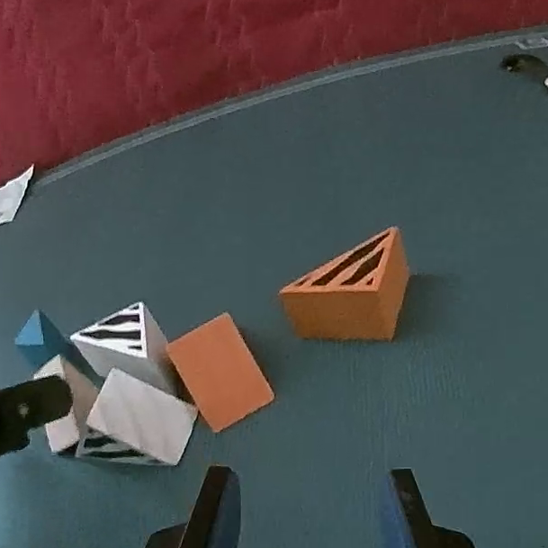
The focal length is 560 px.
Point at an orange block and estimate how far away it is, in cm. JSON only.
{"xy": [350, 299], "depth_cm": 21.6}
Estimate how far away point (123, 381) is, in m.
0.22
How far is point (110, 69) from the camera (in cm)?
49.4
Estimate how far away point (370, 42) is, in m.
0.48
